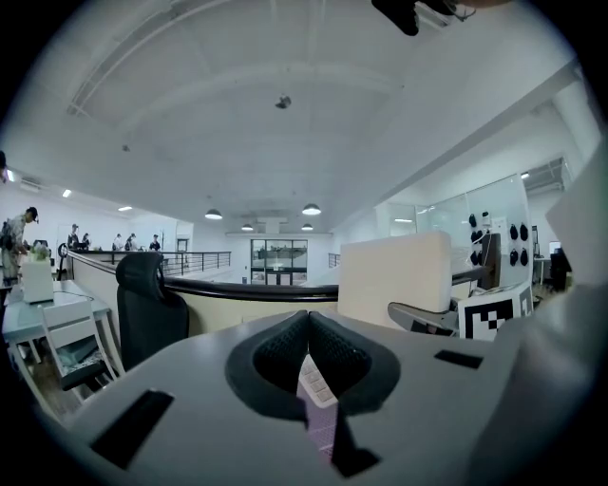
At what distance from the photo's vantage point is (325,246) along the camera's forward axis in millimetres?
6459

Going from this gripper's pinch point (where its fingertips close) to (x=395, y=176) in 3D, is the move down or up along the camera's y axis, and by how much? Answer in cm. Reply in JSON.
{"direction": "up", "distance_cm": 109.8}

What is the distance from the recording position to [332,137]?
265.6cm

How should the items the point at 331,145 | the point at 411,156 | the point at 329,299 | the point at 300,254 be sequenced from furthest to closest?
the point at 300,254 → the point at 331,145 → the point at 411,156 → the point at 329,299

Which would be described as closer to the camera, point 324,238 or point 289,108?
point 289,108

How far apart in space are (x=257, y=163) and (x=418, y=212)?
459.9 centimetres

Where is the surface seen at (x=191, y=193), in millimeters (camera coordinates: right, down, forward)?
(-3927, -1653, 4022)

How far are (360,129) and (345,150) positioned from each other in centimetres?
67.7

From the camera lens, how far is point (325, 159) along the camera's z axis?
3.39m

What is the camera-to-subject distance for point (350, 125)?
2.31 metres

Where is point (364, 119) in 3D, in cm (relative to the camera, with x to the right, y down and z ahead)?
(109.8, -230.5, 210.4)

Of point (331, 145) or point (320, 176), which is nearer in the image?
point (331, 145)

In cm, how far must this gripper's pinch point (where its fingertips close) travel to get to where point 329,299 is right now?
46.3

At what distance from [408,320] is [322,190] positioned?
5079 mm

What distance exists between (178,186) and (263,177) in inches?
113.91

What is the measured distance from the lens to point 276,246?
21.798ft

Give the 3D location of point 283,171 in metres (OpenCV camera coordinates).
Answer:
(-0.640, -2.008, 3.847)

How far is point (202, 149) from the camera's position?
2.64 m

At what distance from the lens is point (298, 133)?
257.4cm

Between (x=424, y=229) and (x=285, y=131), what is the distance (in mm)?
4254

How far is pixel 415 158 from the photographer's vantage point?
147.5 centimetres

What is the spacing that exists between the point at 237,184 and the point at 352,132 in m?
3.65

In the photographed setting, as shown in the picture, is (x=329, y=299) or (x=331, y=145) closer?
(x=329, y=299)

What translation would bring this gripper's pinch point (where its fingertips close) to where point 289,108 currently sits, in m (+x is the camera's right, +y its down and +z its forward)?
(-0.300, -2.388, 1.868)

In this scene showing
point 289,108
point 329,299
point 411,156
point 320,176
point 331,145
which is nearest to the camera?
point 329,299

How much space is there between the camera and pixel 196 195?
4.18 meters

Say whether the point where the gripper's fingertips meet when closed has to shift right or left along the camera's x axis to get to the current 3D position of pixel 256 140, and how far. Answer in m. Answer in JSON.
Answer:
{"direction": "left", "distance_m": 1.113}
